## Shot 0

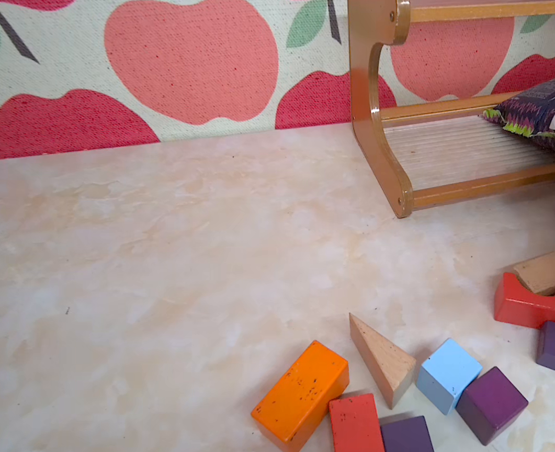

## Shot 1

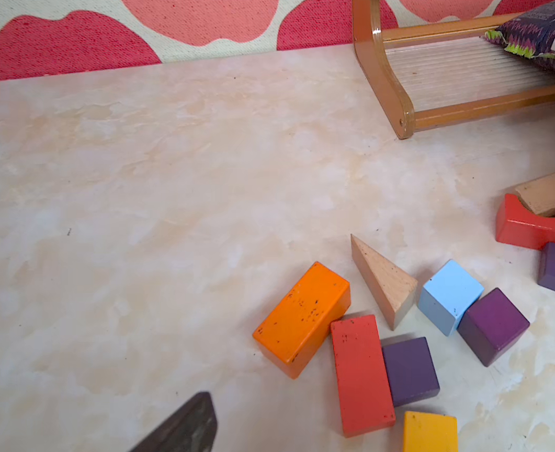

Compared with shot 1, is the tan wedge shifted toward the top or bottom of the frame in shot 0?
Bottom
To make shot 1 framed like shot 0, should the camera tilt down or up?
Up
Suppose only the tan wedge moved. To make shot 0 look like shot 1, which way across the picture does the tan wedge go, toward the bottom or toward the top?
Toward the top
